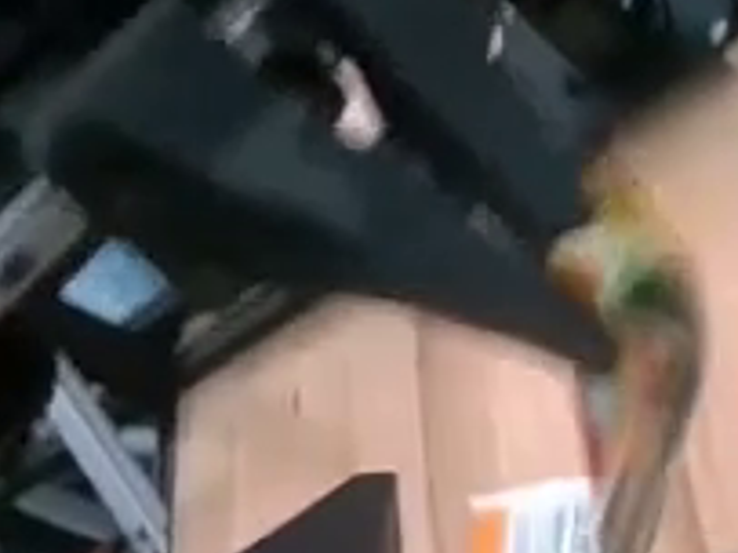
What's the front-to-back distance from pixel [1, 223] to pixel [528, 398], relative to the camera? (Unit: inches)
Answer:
14.3
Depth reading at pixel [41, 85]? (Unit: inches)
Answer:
6.7
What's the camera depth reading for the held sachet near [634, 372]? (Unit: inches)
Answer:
6.0
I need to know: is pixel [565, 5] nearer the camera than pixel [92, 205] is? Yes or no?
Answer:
No.
